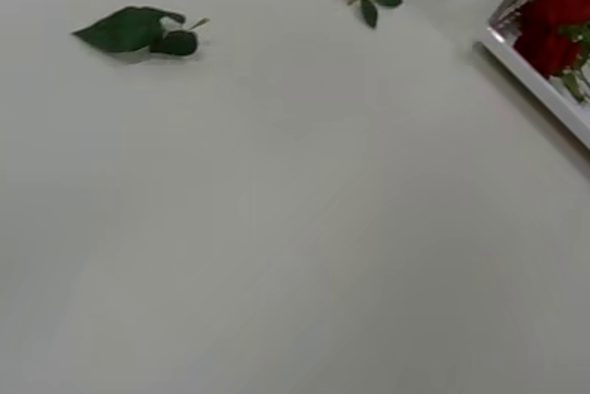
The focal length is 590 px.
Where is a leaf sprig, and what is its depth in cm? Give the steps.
Location: (130, 27)
Edges: (85, 27), (194, 32)
Size in pixels = √((194 - 85)² + (32 - 27)²) = 109 px
Actual size ≈ 9.3 cm
Distance from the camera = focal length × actual size / size in pixels = 590 × 9.3 / 109 = 50.3 cm
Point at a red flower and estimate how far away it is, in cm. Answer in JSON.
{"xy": [543, 39], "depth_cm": 79.7}
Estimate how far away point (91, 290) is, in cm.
39.2
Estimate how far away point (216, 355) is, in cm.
40.8
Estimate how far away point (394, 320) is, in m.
0.499
